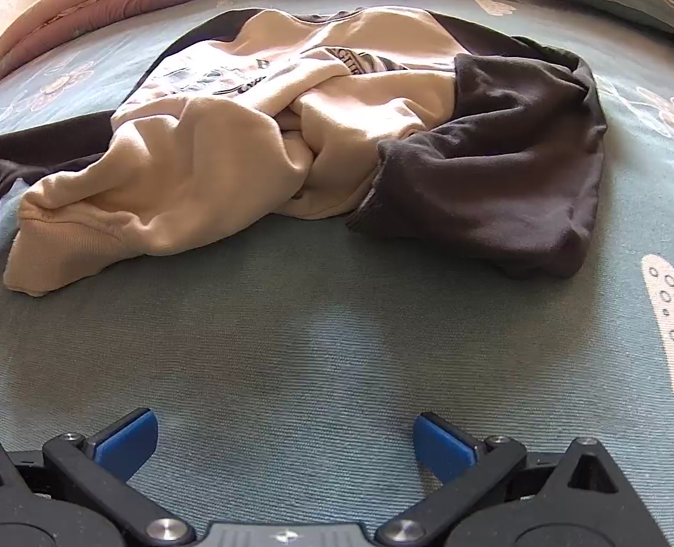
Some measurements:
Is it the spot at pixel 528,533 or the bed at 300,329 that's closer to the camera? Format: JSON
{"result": "spot at pixel 528,533"}
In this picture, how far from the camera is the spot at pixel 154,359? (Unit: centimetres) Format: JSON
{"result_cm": 17.7}
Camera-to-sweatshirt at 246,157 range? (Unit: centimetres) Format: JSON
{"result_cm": 19.0}
